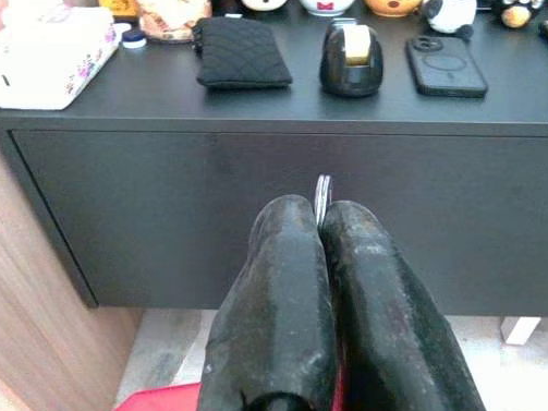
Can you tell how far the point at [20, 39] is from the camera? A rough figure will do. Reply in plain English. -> The z-distance from the camera to the point at [20, 39] is 472 mm.
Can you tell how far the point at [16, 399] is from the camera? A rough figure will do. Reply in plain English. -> The z-distance from the camera to the point at [16, 399] is 569 mm.
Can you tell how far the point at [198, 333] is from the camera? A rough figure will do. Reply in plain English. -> The z-distance from the camera to the point at [198, 333] is 947 mm.
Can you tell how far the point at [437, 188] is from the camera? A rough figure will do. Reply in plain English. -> The z-distance from the camera to the point at [437, 188] is 518 mm.
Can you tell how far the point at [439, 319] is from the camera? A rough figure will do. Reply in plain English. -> The z-distance from the camera to the point at [439, 319] is 62 mm.
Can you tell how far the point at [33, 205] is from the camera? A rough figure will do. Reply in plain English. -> The z-distance from the camera to the point at [33, 205] is 568 mm.
